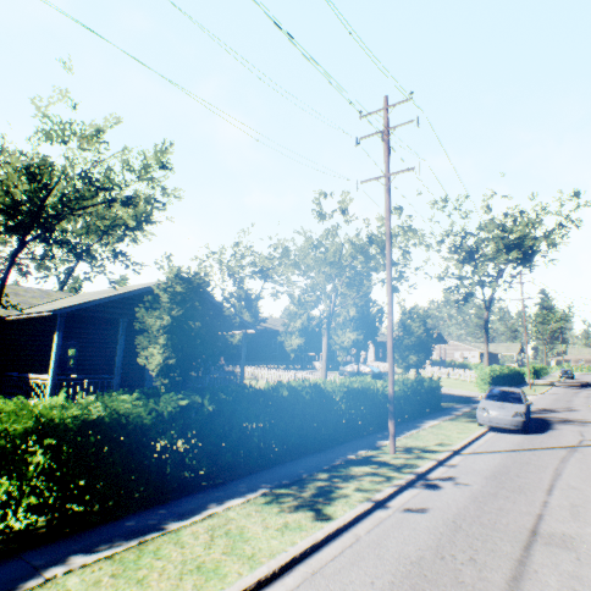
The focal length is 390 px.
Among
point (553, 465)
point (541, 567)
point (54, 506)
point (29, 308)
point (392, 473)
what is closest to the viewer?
point (541, 567)

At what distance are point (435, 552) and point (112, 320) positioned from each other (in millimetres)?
17185

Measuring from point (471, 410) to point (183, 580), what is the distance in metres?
19.9

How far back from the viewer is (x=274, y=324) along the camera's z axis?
4654cm

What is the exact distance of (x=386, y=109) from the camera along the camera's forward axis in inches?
525

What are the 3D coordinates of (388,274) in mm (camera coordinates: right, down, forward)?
(3064, -676, 12442)

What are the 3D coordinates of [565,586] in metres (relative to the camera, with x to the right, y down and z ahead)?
(3.54, 3.80, 4.98)

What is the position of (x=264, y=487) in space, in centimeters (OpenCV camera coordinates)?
(-64, 418, 870)

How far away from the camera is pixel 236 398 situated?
32.6 feet

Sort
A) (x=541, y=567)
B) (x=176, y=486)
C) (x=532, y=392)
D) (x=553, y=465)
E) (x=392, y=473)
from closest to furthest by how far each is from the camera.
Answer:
(x=541, y=567) → (x=176, y=486) → (x=392, y=473) → (x=553, y=465) → (x=532, y=392)

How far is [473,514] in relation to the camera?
24.2 feet

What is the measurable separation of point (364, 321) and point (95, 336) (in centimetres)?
1662

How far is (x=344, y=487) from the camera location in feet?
28.3

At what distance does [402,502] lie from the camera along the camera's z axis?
8058 millimetres

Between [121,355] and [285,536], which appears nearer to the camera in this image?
[285,536]

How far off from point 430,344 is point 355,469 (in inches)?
649

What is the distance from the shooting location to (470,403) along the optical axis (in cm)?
2547

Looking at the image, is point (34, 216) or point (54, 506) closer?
point (54, 506)

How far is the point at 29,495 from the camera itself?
638 centimetres

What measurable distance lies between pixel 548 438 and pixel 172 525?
13887 millimetres

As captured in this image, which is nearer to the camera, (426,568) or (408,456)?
(426,568)

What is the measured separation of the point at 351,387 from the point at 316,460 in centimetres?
378

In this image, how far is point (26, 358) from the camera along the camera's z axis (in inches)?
762
